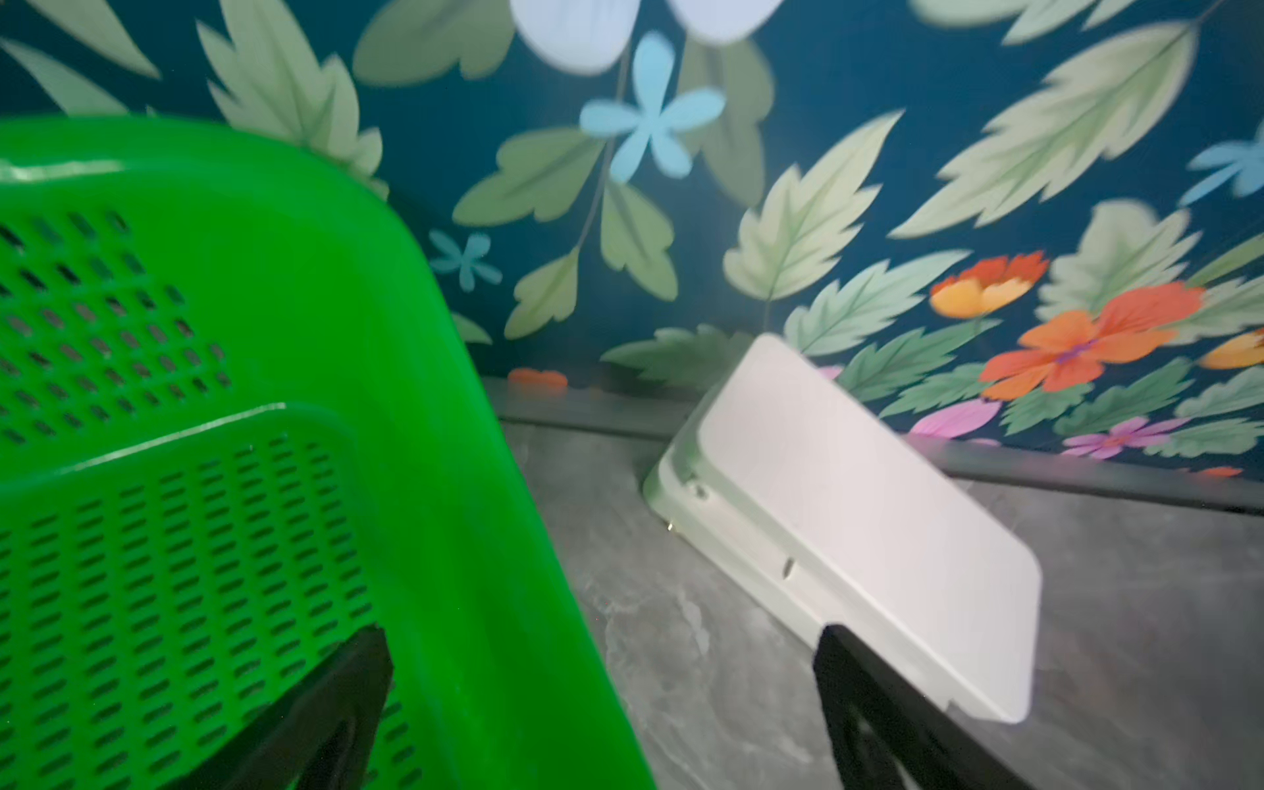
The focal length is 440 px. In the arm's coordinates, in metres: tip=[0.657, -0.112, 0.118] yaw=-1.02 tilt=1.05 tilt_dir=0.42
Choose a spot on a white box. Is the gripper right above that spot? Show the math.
White box: at (860, 521)
Where the gripper would land: (557, 670)
Error right in the picture ≈ 0.102 m
Error up in the picture ≈ 0.043 m
Picture right, in the arm's axes = (cos(yaw), sin(yaw)) = (cos(-1.02), sin(-1.02)) = (0.523, -0.852)
Picture up, in the arm's axes = (-sin(yaw), cos(yaw)) = (0.852, 0.523)
Move = error right × picture right + error up × picture up = 0.102 × (0.523, -0.852) + 0.043 × (0.852, 0.523) = (0.090, -0.064) m
Goal = tip + move = (0.657, -0.112) + (0.090, -0.064) = (0.747, -0.176) m
Length of the move = √(0.090² + (-0.064)²) = 0.110 m
Lined up (within 0.02 m)? 0.110 ≥ 0.02, so no
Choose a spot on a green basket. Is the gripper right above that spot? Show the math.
Green basket: at (205, 274)
Where the gripper would land: (557, 670)
Error right in the picture ≈ -0.124 m
Error up in the picture ≈ 0.094 m
Picture right, in the arm's axes = (cos(yaw), sin(yaw)) = (cos(-1.02), sin(-1.02)) = (0.523, -0.852)
Picture up, in the arm's axes = (-sin(yaw), cos(yaw)) = (0.852, 0.523)
Move = error right × picture right + error up × picture up = -0.124 × (0.523, -0.852) + 0.094 × (0.852, 0.523) = (0.015, 0.155) m
Goal = tip + move = (0.657, -0.112) + (0.015, 0.155) = (0.672, 0.043) m
Length of the move = √(0.015² + 0.155²) = 0.156 m
Lined up (within 0.02 m)? 0.156 ≥ 0.02, so no
